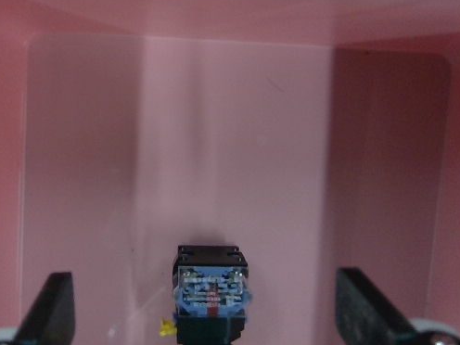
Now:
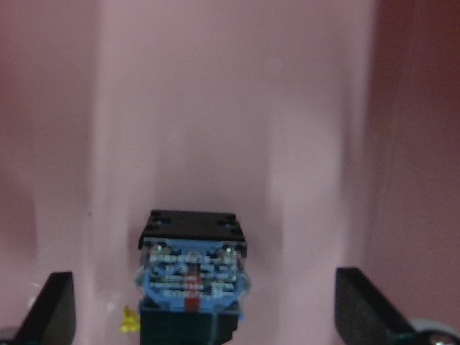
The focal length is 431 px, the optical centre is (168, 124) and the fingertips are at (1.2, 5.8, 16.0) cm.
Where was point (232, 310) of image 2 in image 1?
[240, 315]
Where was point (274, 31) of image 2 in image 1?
[261, 117]
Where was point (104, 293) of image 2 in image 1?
[144, 308]
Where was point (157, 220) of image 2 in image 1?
[184, 253]
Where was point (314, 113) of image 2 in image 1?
[292, 173]
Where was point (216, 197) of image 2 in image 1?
[224, 234]
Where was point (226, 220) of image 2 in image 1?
[233, 251]
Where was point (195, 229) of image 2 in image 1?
[212, 259]
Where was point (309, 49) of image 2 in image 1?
[286, 129]
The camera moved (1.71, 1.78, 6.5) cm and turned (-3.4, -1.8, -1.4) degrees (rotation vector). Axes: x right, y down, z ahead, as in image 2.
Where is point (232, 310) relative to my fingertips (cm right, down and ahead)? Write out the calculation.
Match in image 1: (240, 315)
Lens distortion: small
With the camera's turn undone = (240, 315) rotated by (3.4, 1.8, 1.4) degrees = (248, 288)
Disparity in y = 288 − 310 = -22 px
Pixels from centre = 288 − 124 = 164 px
Depth = (focal length × move down − pixels from centre × move ahead) / disparity = (431 × 1.78 − 164 × 6.5) / (-22) = (767.18 − 1066) / (-22) = -298.82 / (-22) = 13.6 cm
Right of the camera = (x − centre x) × depth / focal length = (232 − 168) × 13.6 / 431 = 2.0 cm
Down from the camera = (y − centre y) × depth / focal length = (310 − 124) × 13.6 / 431 = 5.9 cm
From the fingertips = (right, down, depth) − fingertips = (2.0, 5.9, 13.6) − (1.2, 5.8, 16.0) = (0.8, 0.1, -2.4) cm
Would the fingertips close on that exact spot? yes
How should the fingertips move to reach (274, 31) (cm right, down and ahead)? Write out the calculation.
Match in image 1: (261, 117)
Lens distortion: small
With the camera's turn undone = (261, 117) rotated by (3.4, 1.8, 1.4) degrees = (276, 94)
Disparity in y = 94 − 31 = 63 px
Pixels from centre = 94 − 124 = -30 px
Depth = (focal length × move down − pixels from centre × move ahead) / disparity = (431 × 1.78 − (-30) × 6.5) / 63 = (767.18 − (-195)) / 63 = 962.18 / 63 = 15.3 cm
Right of the camera = (x − centre x) × depth / focal length = (274 − 168) × 15.3 / 431 = 3.8 cm
Down from the camera = (y − centre y) × depth / focal length = (31 − 124) × 15.3 / 431 = -3.3 cm
From the fingertips = (right, down, depth) − fingertips = (3.8, -3.3, 15.3) − (1.2, 5.8, 16.0) = (2.6, -9.1, -0.7) cm
Would the fingertips close on that exact spot? no
